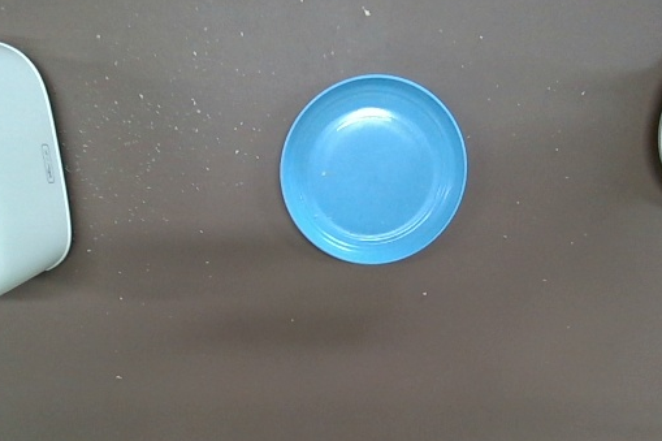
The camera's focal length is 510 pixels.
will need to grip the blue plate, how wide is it 196 millimeters
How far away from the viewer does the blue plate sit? 543 millimeters
